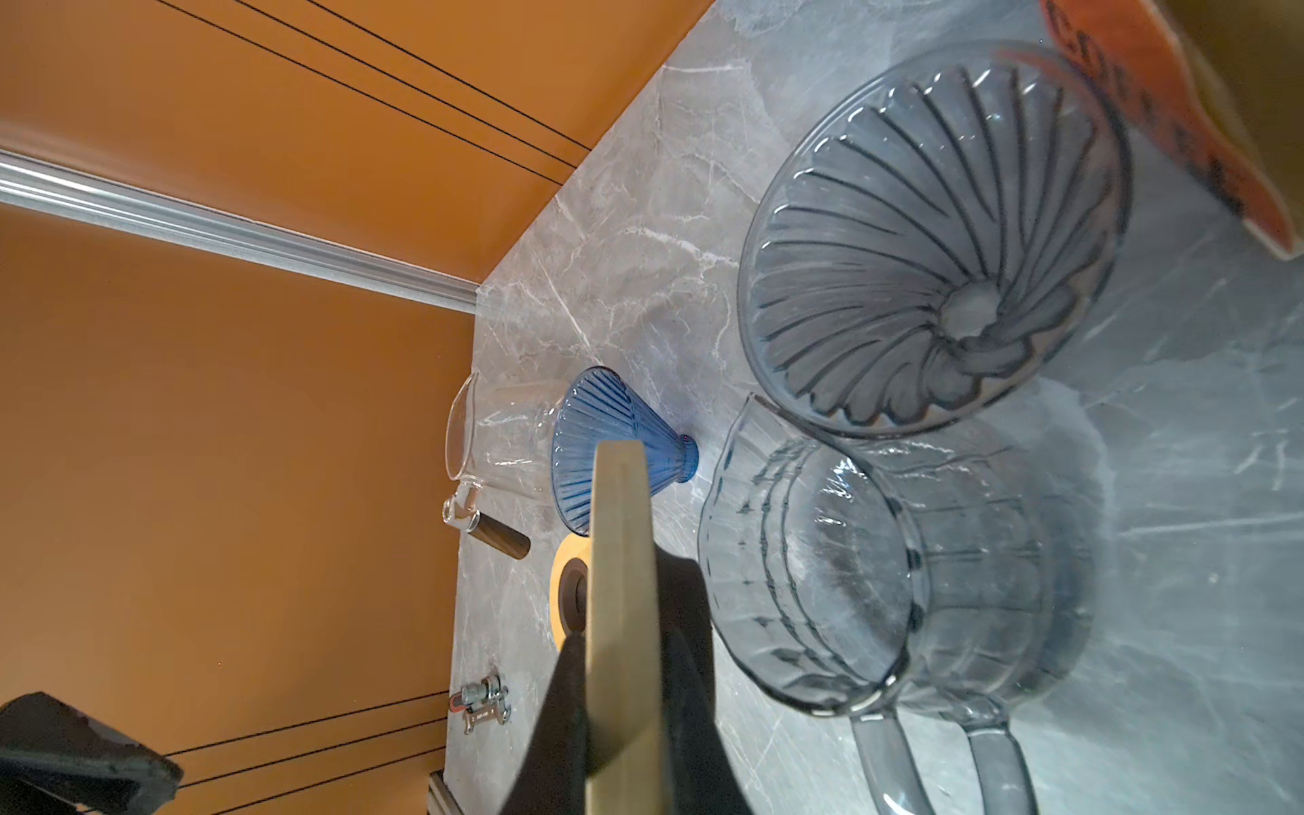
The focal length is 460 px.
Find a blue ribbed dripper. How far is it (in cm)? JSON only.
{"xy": [604, 411], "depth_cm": 30.4}
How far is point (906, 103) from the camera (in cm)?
15.1
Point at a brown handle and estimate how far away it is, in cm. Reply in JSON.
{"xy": [491, 530], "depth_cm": 41.7}
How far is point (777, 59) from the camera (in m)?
0.298
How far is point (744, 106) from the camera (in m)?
0.320
